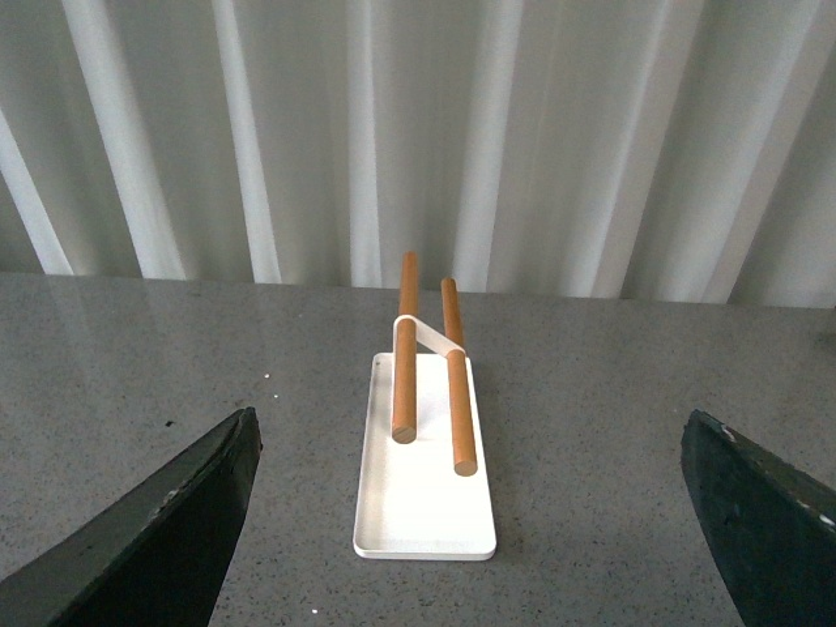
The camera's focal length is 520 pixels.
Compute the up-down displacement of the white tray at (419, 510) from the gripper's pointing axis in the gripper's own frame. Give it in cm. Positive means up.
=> -26.4
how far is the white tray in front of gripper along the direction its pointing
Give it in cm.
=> 20.3
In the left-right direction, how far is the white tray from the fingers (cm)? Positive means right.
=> -0.6
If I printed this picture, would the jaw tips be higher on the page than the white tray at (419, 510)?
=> yes
